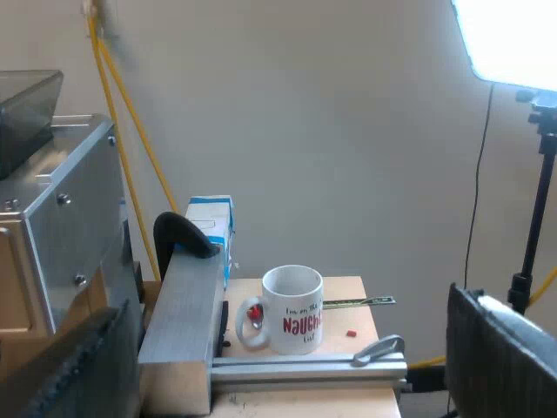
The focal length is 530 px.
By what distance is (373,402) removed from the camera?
0.636 m

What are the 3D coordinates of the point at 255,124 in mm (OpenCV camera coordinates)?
(-75, -227, 1289)

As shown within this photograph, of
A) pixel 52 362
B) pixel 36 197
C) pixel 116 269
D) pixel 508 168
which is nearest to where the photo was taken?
pixel 52 362

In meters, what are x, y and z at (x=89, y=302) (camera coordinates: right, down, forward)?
(-0.191, 0.082, 0.520)

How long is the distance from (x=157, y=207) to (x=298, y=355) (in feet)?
2.578

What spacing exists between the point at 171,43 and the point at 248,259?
58.0 cm

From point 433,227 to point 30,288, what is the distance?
1198 millimetres

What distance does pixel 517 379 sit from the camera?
0.083 meters

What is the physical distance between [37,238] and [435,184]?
3.781ft

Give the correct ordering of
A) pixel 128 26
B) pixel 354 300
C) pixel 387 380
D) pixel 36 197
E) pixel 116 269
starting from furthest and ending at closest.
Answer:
1. pixel 128 26
2. pixel 354 300
3. pixel 387 380
4. pixel 116 269
5. pixel 36 197

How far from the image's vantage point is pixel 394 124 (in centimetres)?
130.9

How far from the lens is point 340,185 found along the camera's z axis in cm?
136.0

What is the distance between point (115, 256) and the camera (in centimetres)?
55.6

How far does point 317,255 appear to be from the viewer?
4.744 ft

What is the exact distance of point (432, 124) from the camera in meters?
1.317

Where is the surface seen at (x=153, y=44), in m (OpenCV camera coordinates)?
(-0.299, -0.391, 1.206)

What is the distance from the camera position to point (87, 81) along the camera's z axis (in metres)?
1.216

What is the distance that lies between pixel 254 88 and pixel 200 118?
148 mm

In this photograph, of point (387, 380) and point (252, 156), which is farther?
point (252, 156)

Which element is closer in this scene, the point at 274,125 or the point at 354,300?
the point at 354,300

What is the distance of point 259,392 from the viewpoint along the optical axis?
2.143 ft

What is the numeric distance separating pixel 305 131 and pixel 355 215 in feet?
0.866

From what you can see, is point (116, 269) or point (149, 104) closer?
point (116, 269)
